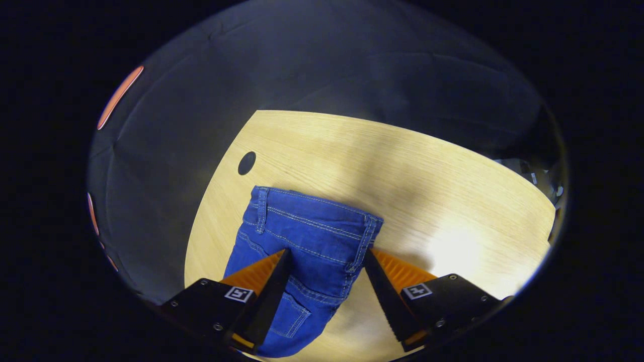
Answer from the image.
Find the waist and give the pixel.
(314, 213)
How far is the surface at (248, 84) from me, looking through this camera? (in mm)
The surface at (248, 84) sits about 317 millimetres away.
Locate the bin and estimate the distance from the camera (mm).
I can't spot any bin.
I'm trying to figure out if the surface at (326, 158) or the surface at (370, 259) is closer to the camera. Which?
That's the surface at (370, 259).
